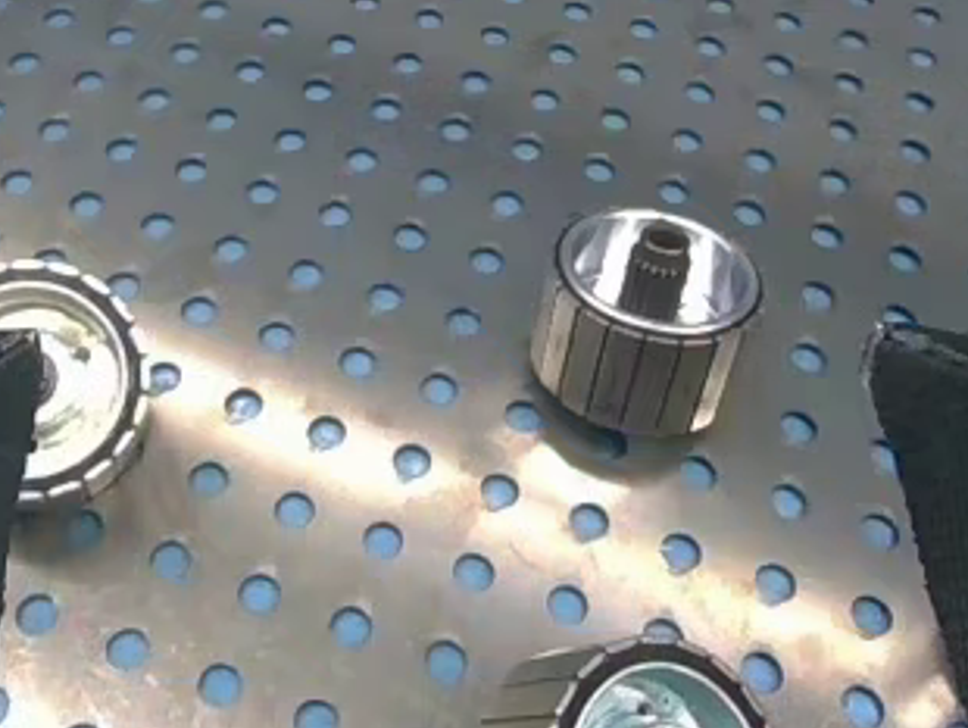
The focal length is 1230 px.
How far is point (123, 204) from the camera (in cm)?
25.9
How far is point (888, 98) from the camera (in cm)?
28.8
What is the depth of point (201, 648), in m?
0.202
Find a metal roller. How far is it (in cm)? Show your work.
Location: (647, 304)
Edge pixels: (612, 425), (676, 216)
Size in pixels = sqrt((676 - 612)**2 + (425 - 216)**2) = 219 px
Actual size ~ 4.0 cm
Depth = focal length * actual size / size in pixels = 1230 * 4.0 / 219 = 22.5 cm
